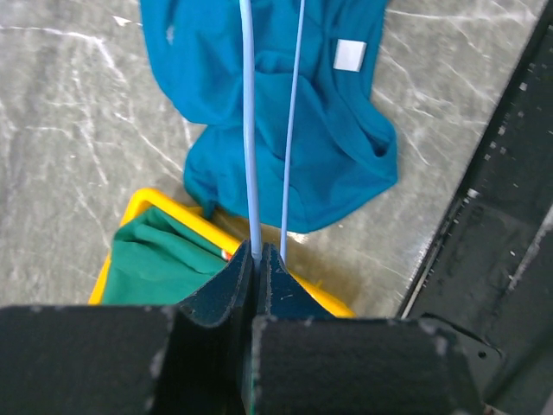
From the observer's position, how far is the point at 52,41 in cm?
43.9

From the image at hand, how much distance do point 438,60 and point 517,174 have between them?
0.120 metres

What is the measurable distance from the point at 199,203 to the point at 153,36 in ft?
0.567

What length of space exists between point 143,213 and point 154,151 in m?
0.099

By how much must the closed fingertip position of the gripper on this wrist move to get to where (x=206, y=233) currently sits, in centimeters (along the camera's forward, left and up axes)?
(16.1, 5.7, -0.4)

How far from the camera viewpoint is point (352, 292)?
1.095ft

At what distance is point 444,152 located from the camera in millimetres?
304

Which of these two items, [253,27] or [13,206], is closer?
[253,27]

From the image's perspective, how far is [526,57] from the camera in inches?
11.07

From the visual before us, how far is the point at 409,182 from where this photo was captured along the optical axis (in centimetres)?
31.4

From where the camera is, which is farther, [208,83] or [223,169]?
[223,169]

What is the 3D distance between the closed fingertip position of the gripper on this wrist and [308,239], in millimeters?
200

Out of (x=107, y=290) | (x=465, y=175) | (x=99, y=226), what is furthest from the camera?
(x=99, y=226)

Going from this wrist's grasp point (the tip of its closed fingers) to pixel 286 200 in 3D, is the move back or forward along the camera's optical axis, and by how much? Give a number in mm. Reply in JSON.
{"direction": "forward", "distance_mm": 175}

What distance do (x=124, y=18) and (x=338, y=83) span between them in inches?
10.93

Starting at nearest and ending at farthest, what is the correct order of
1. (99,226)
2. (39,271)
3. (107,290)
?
(107,290) < (99,226) < (39,271)

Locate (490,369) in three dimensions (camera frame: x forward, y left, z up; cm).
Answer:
(29.4, -18.9, -14.0)

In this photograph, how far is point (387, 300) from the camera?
324mm

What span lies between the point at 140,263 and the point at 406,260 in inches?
9.81

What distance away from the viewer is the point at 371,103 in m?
0.318

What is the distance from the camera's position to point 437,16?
30.0cm

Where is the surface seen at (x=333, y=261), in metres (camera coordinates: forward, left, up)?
(0.338, -0.058, -0.052)

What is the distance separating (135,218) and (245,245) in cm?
23.2

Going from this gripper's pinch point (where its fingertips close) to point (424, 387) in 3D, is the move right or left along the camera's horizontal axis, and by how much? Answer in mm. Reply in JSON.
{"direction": "right", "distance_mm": 19}

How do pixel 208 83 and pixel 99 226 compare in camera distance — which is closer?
pixel 208 83

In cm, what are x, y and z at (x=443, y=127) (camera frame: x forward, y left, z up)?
(30.3, -15.2, 7.4)

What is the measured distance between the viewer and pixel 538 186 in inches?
11.02
